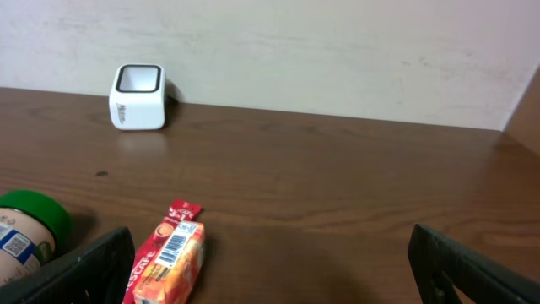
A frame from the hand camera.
With the gripper as reference, the barcode at (170, 253) sits to the left.
Along where the gripper points, the separation between its tips and the small jar at (35, 218) is 4.2 inches.
I need to move sideways to line up with the small jar at (35, 218), and the move is 7.6 inches left.
